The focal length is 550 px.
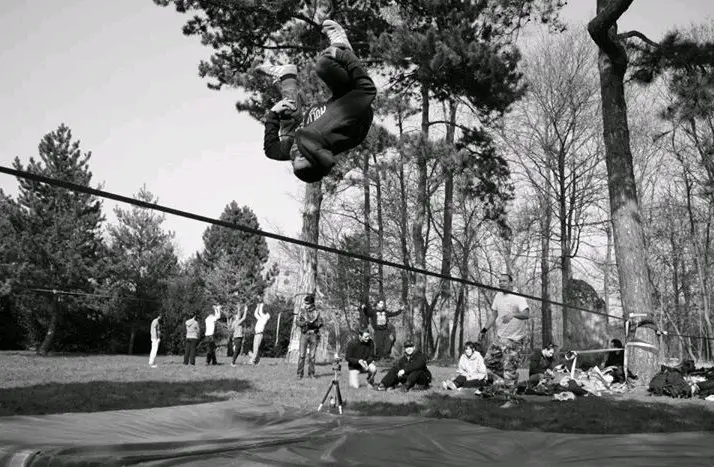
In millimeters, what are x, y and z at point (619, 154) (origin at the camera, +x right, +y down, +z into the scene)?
(4025, -1211, 8492)

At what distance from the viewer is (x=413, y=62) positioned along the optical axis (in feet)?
37.6

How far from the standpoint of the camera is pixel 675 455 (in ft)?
10.6

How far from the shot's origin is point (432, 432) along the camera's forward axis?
4.23 metres

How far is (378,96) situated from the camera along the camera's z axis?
1320 cm

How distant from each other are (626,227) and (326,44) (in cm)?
679

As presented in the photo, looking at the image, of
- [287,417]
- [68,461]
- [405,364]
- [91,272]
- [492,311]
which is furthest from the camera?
[91,272]

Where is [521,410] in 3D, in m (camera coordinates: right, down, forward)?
(1.79, 1.93, 6.04)

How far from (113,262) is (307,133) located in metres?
21.8

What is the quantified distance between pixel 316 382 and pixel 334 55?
6167 millimetres

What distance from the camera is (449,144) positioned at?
13.8 meters

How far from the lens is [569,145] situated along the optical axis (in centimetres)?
1925

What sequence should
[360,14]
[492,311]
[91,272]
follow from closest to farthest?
[492,311] → [360,14] → [91,272]

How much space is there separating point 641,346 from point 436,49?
676 centimetres

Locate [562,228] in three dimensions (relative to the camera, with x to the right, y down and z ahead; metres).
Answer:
(7.20, -0.18, 19.39)

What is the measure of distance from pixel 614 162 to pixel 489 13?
5073mm

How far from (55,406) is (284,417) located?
2.67 m

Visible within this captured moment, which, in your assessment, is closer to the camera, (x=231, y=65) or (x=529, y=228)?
(x=231, y=65)

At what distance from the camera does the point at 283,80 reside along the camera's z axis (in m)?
4.22

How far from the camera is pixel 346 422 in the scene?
4.70 meters

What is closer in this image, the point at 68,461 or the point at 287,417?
the point at 68,461

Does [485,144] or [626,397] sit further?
[485,144]

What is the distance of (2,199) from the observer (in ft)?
79.5
